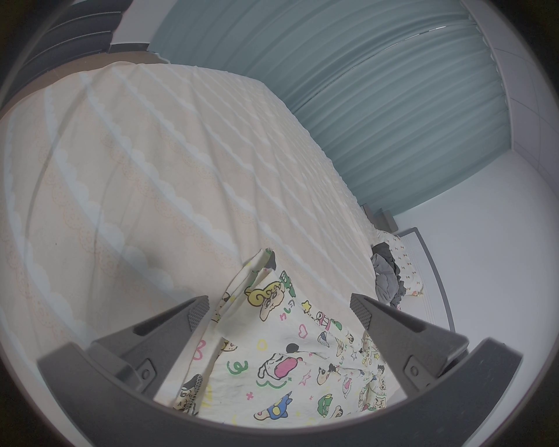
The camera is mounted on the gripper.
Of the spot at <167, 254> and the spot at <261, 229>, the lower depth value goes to the spot at <167, 254>.
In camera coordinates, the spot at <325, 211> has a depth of 19.1 inches.
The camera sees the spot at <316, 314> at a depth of 8.9 inches.
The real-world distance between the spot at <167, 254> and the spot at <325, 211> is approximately 17.8 inches.
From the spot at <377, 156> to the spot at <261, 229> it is 60.2 inches.
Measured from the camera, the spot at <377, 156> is 47.9 inches away.
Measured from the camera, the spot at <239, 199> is 8.8 inches away.
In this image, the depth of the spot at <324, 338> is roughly 7.8 inches.
